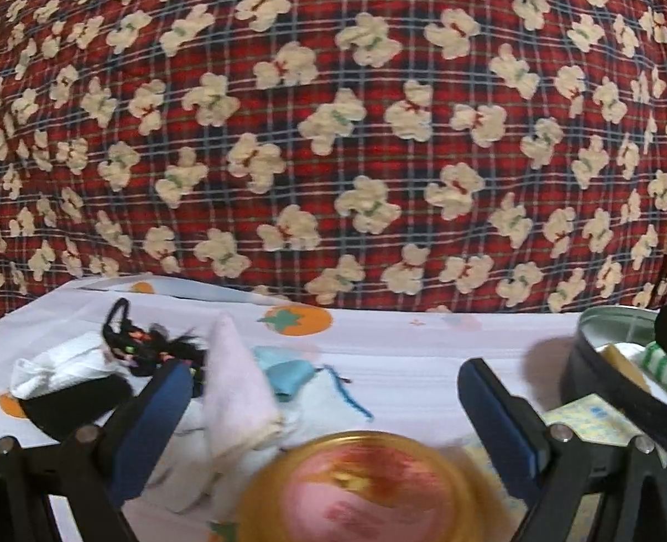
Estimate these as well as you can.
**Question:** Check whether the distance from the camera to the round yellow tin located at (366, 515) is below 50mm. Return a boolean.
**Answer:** False

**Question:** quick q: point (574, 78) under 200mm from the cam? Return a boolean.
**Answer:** False

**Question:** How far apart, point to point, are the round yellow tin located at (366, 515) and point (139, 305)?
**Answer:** 435mm.

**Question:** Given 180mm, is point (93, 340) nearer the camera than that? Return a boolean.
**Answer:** False

